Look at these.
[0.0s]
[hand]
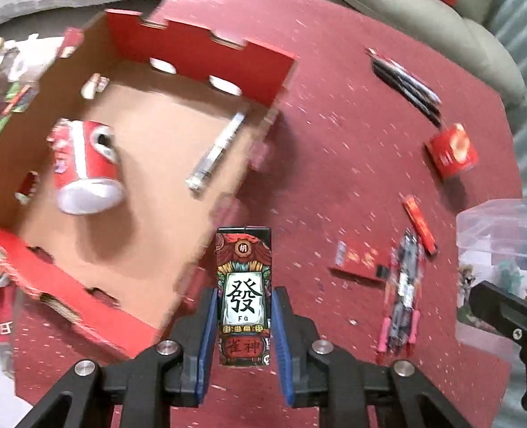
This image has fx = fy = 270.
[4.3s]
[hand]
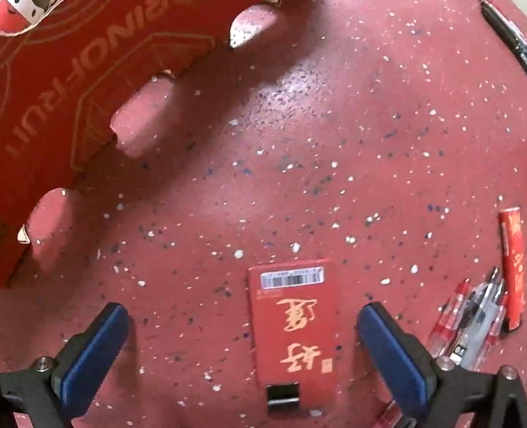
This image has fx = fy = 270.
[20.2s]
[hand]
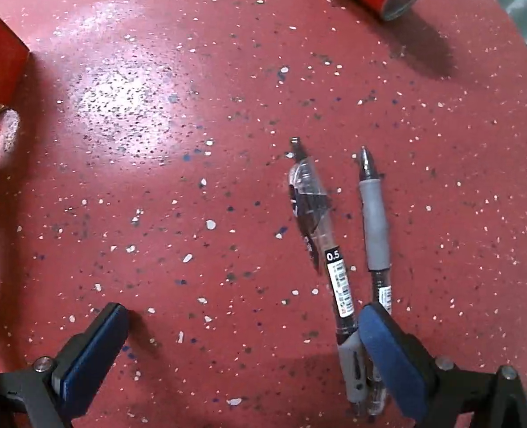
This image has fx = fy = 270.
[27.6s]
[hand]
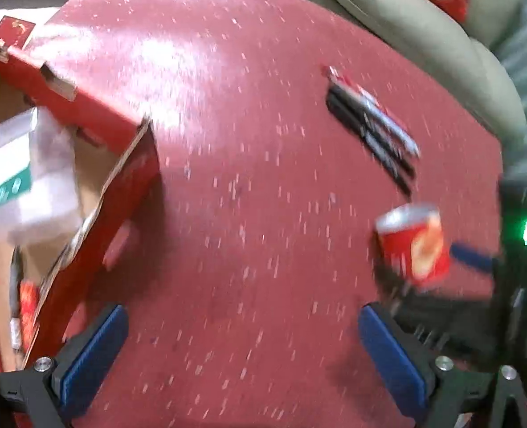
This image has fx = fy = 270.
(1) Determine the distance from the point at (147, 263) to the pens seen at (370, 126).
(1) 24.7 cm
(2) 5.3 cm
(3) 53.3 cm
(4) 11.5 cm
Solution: 1
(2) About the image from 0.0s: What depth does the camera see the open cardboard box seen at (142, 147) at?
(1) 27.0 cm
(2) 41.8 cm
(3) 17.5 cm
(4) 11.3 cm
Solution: 1
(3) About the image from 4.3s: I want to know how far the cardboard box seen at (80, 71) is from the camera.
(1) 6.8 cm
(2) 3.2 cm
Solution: 1
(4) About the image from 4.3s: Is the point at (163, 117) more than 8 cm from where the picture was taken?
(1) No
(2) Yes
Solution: 2
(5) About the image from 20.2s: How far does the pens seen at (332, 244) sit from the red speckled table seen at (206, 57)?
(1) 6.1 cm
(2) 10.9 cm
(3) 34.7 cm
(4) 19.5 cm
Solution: 2
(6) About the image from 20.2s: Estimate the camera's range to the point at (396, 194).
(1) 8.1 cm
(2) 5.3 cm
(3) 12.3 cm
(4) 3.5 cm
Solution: 3
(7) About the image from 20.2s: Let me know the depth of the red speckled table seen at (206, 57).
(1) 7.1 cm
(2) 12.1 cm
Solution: 2
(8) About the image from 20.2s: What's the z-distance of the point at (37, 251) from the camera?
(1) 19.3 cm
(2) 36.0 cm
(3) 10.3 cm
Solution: 3
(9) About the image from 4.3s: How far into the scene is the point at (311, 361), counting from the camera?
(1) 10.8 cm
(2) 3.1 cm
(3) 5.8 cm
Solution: 1
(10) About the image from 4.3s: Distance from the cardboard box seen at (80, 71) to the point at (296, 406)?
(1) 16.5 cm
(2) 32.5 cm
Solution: 1
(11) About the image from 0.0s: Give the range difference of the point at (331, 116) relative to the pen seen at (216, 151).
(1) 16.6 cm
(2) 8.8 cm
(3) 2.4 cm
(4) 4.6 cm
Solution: 4
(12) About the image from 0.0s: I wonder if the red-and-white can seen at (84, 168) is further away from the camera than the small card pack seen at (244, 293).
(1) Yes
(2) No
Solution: 1
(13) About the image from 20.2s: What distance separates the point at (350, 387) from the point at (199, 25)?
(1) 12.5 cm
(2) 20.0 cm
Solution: 2
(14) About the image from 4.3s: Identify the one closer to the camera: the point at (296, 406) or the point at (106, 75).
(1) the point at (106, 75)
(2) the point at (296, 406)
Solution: 1
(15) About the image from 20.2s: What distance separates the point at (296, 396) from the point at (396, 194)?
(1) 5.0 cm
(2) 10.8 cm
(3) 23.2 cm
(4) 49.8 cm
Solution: 2
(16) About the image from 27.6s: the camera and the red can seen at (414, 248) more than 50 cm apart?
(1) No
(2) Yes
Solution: 1
